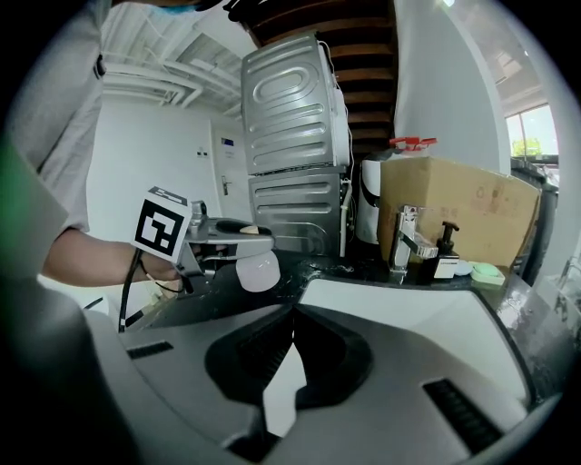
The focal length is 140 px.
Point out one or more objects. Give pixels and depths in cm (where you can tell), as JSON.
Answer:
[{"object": "pump dispenser", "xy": [446, 253]}, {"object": "bottle", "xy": [256, 270], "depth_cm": 22.0}, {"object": "cardboard box", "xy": [454, 218]}]

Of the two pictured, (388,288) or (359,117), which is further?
(359,117)

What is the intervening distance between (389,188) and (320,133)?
383 millimetres

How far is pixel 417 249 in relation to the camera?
18.8cm

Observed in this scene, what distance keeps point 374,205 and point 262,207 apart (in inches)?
36.55

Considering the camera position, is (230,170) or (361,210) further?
(230,170)

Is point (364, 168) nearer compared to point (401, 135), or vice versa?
point (364, 168)

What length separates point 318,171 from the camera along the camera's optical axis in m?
0.573

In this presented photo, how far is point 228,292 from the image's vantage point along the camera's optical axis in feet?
1.017

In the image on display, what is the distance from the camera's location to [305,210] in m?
0.659

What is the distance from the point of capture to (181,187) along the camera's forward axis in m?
1.476

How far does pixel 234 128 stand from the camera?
6.703 ft

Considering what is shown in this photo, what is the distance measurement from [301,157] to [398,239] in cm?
51.4

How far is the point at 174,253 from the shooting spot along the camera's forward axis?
0.127 meters

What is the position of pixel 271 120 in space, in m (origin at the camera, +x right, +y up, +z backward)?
(-0.107, 0.561, -0.557)

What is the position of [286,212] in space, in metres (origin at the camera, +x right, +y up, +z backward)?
(-0.037, 0.114, -0.701)

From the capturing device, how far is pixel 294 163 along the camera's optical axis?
1.965 ft

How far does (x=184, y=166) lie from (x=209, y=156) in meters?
0.443
